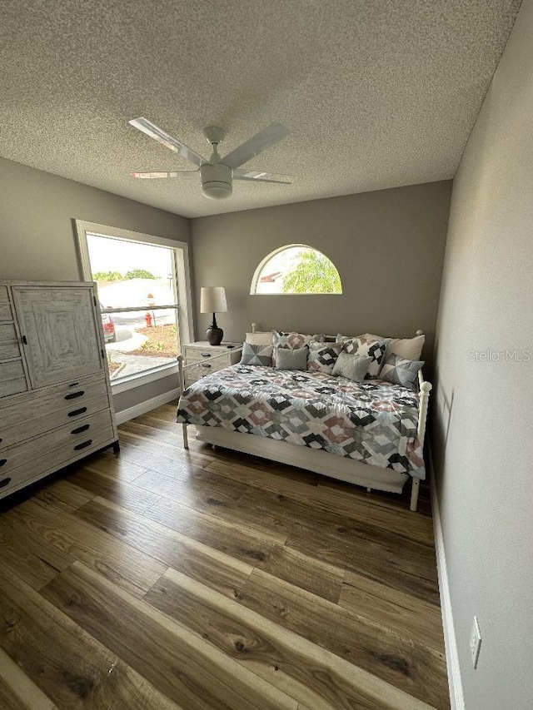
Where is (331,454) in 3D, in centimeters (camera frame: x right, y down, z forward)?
(49, 76, 216)

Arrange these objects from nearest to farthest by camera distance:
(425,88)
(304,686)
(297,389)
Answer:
(304,686) → (425,88) → (297,389)

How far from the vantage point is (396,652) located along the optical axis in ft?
3.84

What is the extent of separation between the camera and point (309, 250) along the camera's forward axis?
139 inches

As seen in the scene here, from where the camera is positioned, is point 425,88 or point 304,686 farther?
point 425,88

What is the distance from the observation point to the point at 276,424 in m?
2.25

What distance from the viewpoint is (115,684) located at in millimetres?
1078

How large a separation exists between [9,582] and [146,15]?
2633 millimetres

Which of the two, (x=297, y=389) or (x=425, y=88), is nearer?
(x=425, y=88)

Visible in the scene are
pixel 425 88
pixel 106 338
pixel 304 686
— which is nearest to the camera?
pixel 304 686

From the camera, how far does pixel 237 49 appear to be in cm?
120

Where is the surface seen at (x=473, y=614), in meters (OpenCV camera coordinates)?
(0.68, 0.86, 0.93)

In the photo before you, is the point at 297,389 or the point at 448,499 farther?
the point at 297,389

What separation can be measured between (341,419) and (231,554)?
42.7 inches

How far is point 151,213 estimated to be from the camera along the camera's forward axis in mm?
3416

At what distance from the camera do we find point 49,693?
1.06 m

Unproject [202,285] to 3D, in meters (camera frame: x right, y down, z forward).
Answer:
(-0.94, -1.02, 4.15)

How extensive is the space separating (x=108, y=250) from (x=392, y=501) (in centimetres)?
358

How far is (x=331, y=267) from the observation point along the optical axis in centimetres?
341

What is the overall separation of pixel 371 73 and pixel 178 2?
88 centimetres

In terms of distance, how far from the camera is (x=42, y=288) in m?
2.08

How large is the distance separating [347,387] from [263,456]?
95 cm

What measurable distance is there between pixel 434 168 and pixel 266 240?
1864 mm
